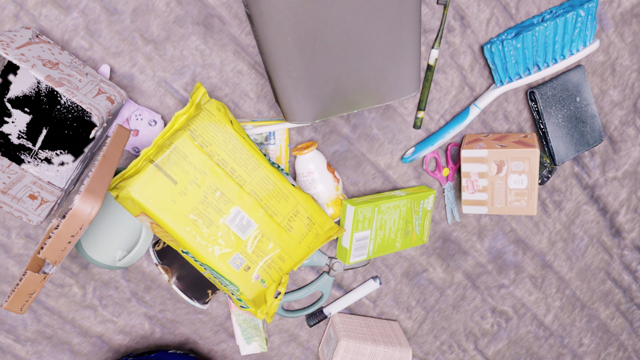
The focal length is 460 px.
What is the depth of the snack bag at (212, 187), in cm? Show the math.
Edges: (153, 140), (299, 267)
Real size ≈ 21.8 cm
Size in the image = √((299 − 153)² + (267 − 140)²) = 194 px
Distance = focal length × real size / size in the image = 460 × 21.8 / 194 = 51.7 cm
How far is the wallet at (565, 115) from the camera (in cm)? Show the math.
Edges: (554, 77), (580, 153)
Real size ≈ 11.5 cm
Size in the image = √((580 − 554)² + (153 − 77)²) = 80 px
Distance = focal length × real size / size in the image = 460 × 11.5 / 80 = 66.1 cm
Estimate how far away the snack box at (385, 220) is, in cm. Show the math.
Edges: (337, 239), (430, 221)
Real size ≈ 13.2 cm
Size in the image = √((430 − 337)² + (239 − 221)²) = 95 px
Distance = focal length × real size / size in the image = 460 × 13.2 / 95 = 63.9 cm
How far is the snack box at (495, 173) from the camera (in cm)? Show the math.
Edges: (499, 133), (500, 214)
Real size ≈ 11.2 cm
Size in the image = √((500 − 499)² + (214 − 133)²) = 81 px
Distance = focal length × real size / size in the image = 460 × 11.2 / 81 = 63.6 cm
